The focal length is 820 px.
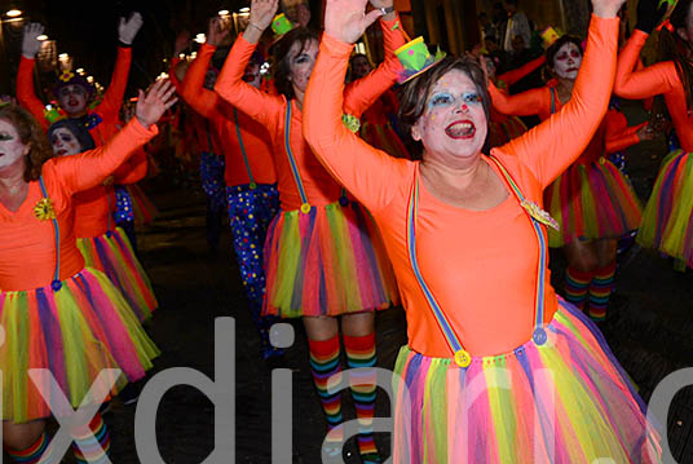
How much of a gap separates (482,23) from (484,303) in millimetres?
17979

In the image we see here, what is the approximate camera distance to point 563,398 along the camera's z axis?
2625 millimetres

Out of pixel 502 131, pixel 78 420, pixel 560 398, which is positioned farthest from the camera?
pixel 502 131

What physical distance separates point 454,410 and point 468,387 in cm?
9

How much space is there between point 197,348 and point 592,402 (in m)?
4.69

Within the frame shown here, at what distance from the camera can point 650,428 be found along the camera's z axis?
289cm

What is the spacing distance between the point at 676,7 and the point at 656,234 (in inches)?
54.5

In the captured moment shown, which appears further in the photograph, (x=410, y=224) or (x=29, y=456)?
(x=29, y=456)

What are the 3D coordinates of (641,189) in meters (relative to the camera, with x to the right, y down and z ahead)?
(3.72, -0.54, 10.16)

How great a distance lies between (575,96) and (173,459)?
3.30 m

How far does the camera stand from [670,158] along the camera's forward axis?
4948mm

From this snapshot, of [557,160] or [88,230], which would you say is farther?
[88,230]

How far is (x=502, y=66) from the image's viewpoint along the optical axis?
40.4 ft

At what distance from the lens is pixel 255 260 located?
6737mm

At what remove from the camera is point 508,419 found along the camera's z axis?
261 cm

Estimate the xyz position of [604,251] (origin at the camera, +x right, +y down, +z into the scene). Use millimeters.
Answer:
(1780, 133, 5607)

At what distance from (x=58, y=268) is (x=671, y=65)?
3.50 meters

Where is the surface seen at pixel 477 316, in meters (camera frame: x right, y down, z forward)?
(0.43, 0.27, 2.70)

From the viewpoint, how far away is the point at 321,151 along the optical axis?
2828 millimetres

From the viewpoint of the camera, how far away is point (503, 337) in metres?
2.71

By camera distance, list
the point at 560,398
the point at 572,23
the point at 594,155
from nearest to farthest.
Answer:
the point at 560,398
the point at 594,155
the point at 572,23

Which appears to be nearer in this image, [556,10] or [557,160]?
[557,160]

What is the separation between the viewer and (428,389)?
2.76 metres
